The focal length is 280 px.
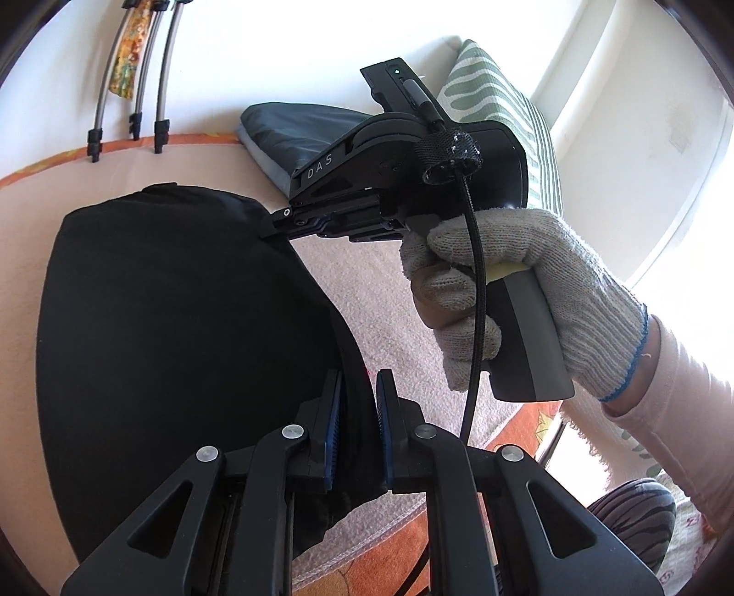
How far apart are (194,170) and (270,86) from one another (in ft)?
0.854

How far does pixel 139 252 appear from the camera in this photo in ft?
0.442

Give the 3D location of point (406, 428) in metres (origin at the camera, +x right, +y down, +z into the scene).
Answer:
(0.013, 0.036, 0.075)

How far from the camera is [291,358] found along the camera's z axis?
0.139 m

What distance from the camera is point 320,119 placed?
38.1 cm

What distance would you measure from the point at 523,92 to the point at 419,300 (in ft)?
3.587

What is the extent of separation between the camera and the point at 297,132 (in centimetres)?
33.0

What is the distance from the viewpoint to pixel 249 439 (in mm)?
109

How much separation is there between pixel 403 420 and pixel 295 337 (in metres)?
0.085

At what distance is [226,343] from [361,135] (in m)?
0.119

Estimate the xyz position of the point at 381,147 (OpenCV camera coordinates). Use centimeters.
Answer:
(0.8, -6.4, 10.2)

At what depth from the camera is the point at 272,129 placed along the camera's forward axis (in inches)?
11.79

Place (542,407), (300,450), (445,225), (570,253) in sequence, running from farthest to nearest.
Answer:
1. (542,407)
2. (445,225)
3. (570,253)
4. (300,450)

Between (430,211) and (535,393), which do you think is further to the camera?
(430,211)

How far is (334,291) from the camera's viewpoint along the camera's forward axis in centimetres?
23.1

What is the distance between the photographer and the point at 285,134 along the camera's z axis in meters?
0.289

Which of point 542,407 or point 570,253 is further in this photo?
point 542,407
